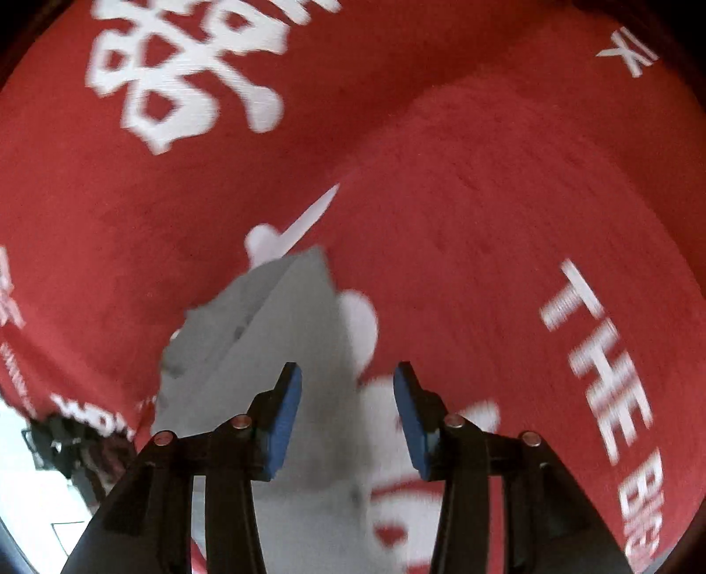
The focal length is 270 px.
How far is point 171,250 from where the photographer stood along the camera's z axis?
0.653ft

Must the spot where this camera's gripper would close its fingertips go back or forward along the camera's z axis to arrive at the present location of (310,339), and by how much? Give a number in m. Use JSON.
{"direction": "forward", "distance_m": 0.040}

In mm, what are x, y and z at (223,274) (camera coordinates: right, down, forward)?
(-125, -26, 255)

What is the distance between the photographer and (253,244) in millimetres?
240

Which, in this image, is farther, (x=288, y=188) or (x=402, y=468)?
(x=288, y=188)

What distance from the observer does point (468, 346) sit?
0.116 m

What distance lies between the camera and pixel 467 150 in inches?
5.30

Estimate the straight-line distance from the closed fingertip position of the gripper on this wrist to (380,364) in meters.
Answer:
0.021

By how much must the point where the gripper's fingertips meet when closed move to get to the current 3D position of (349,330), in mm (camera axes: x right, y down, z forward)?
(1, -19, 27)

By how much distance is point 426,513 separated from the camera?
10.5 cm

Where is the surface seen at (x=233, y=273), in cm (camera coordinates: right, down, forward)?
(-11.4, -2.7, 25.8)

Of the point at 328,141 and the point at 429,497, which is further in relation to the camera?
the point at 328,141

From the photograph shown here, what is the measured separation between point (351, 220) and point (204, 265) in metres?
0.154

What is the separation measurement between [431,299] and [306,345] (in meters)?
0.084

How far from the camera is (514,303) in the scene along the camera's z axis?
108 mm

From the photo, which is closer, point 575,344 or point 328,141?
point 575,344

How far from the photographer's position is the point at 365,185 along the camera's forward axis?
0.172 m

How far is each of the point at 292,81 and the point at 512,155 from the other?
0.143 m

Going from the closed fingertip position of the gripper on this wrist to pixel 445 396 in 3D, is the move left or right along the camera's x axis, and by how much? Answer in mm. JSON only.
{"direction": "right", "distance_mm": 46}

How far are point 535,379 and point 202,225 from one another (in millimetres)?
247

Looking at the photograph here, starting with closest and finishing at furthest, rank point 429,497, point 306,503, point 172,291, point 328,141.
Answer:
point 429,497, point 306,503, point 328,141, point 172,291

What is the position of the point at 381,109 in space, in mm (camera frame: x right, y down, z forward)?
(28, -146, 168)

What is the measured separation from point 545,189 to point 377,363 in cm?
13.3

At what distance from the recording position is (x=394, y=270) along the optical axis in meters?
0.148

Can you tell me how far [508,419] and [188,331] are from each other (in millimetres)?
316

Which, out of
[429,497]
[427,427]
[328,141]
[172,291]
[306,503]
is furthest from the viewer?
[172,291]

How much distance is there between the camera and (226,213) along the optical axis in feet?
0.658
